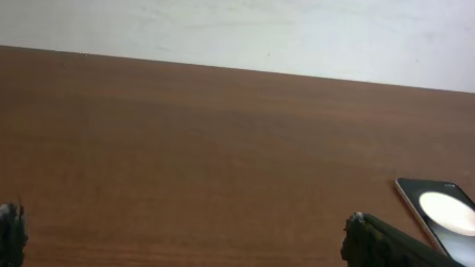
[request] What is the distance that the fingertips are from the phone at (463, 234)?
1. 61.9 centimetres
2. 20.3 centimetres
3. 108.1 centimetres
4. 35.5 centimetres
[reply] 4.
